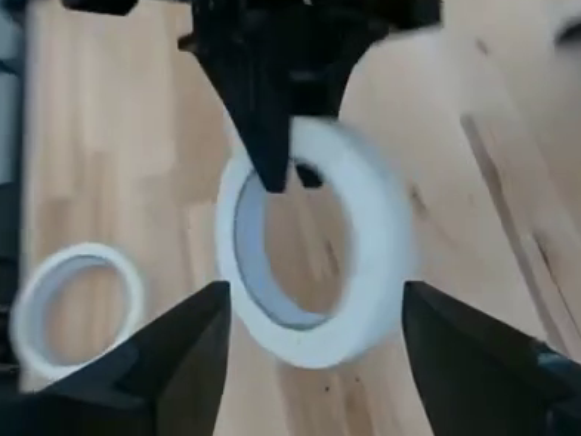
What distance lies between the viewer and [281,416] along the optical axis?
31.2 cm

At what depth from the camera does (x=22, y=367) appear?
0.343 meters

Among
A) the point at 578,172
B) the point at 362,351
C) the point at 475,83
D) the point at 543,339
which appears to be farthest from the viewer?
the point at 475,83

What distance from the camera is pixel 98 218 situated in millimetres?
389

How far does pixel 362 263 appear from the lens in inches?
7.61

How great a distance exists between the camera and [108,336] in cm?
35.0

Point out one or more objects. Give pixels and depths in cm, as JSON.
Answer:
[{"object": "roll", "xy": [314, 247], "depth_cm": 35.1}]

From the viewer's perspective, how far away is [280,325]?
224 millimetres

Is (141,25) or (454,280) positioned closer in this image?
(454,280)

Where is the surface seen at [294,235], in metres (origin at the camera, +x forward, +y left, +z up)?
(0.357, -0.003, -0.013)

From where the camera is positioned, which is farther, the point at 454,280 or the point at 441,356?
the point at 454,280

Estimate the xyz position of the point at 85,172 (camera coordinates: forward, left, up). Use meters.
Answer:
(0.408, 0.179, 0.040)

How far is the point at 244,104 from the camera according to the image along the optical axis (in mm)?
210

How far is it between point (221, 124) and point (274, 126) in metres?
0.207

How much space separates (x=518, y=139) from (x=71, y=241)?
0.356 metres

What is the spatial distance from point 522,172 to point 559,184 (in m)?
0.025

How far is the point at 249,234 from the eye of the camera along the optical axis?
0.804ft

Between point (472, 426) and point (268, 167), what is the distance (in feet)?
0.511
